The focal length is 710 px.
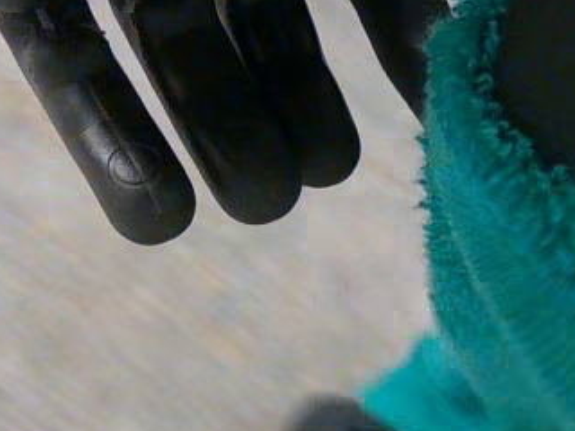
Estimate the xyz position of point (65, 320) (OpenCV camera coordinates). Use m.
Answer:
(-0.183, 0.088, 0.597)

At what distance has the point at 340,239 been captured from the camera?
615 mm

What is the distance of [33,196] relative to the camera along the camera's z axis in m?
0.595

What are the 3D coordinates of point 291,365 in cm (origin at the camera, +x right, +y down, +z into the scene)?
(0.4, 13.0, 61.0)

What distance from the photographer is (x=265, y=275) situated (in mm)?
610

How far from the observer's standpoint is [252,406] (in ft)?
1.993

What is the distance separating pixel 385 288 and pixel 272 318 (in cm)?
10.3

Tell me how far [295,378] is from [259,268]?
10.0cm

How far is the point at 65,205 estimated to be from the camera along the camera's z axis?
0.597 metres

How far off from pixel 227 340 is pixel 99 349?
106 mm

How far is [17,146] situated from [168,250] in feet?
0.488

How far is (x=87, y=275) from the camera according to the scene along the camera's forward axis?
59.8cm

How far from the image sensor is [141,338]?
1.973ft

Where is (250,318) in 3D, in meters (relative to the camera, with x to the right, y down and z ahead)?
(-0.031, 0.089, 0.608)

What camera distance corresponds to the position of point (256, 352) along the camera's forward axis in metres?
0.608

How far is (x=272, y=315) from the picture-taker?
61.0 centimetres

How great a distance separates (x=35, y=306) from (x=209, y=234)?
154 millimetres
